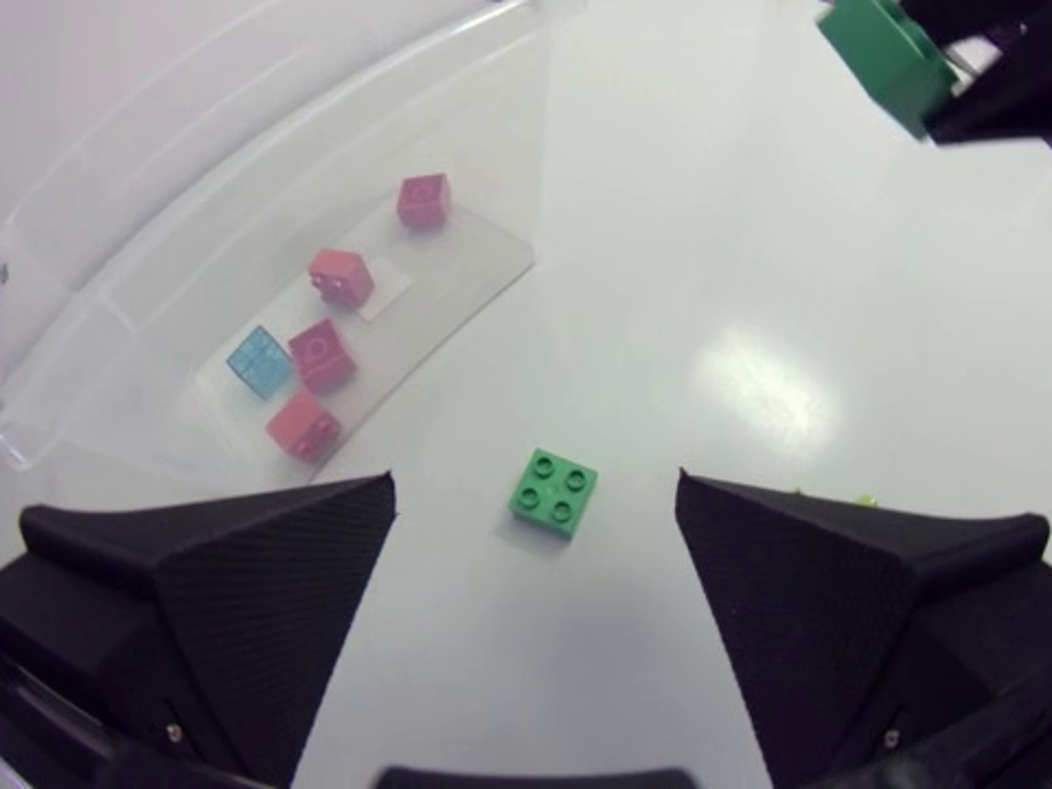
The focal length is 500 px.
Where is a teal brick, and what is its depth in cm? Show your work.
Position in the image: (551, 494)
Opposite edges: (519, 477), (584, 505)
Size in pixels = √((584 - 519)² + (505 - 477)²) = 71 px
Physical size ≈ 3.2 cm
Distance from the camera = focal length · physical size / size in pixels = 500 · 3.2 / 71 = 22.5 cm
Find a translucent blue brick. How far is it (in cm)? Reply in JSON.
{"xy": [259, 362], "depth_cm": 16.9}
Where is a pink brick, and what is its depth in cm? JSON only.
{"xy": [338, 270], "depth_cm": 17.7}
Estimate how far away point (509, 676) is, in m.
0.196
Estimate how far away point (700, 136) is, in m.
0.365
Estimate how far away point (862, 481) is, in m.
0.222
